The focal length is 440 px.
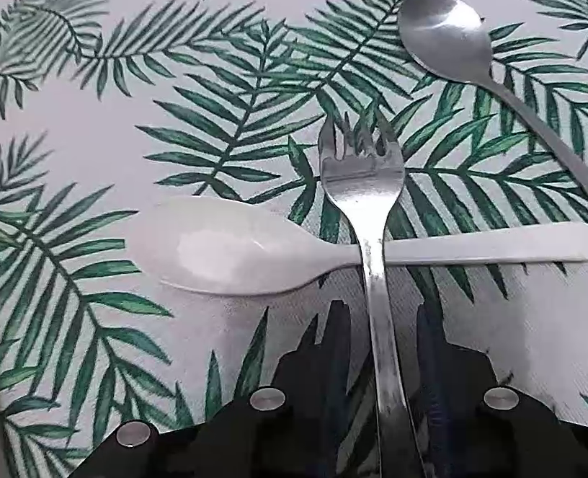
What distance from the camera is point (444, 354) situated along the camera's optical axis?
0.09 meters

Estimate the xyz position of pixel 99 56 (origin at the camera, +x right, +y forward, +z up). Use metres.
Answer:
(-0.115, 0.219, 0.098)

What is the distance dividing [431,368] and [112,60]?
0.22m

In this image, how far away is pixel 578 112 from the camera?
0.517ft

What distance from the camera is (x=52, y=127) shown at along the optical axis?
7.76 inches

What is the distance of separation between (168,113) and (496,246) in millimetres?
145

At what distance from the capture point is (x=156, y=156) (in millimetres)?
176

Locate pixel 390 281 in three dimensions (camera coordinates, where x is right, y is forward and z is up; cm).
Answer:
(3.0, 13.8, -1.4)

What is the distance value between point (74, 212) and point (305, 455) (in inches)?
5.65

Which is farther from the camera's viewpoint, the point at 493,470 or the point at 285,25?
the point at 285,25

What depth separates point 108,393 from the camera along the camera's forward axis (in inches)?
5.31

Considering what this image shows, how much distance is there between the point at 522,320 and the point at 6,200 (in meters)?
0.22

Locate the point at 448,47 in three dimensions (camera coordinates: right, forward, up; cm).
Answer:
(6.4, 16.9, 8.2)

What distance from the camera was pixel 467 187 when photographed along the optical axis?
0.489 ft

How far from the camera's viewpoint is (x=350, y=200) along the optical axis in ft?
0.46

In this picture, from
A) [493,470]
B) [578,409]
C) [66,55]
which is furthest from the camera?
[66,55]

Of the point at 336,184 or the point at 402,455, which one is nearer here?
the point at 402,455

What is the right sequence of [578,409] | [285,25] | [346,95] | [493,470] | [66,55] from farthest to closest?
[66,55]
[285,25]
[346,95]
[578,409]
[493,470]

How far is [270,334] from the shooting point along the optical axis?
0.14 metres

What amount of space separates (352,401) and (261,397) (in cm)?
4.8

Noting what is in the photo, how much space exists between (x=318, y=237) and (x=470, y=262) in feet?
0.17

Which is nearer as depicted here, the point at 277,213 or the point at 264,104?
the point at 277,213

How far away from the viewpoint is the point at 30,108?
0.687ft
